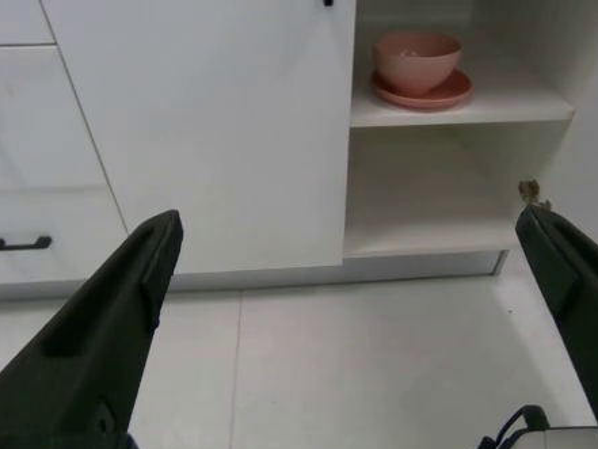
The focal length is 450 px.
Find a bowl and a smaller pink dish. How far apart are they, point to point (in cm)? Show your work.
Bowl: at (418, 72), depth ≈ 69.4 cm
Smaller pink dish: at (450, 92), depth ≈ 72.8 cm
Offset in the image plane ≈ 6.3 cm
Depth offset = 72.8 - 69.4 = 3.4 cm
Distance = sqrt(offset in the image plane^2 + depth offset^2) = sqrt(6.3^2 + 3.4^2) = 7.2 cm
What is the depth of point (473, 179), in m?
1.01
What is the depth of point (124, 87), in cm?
61.2
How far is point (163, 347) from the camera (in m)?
0.84
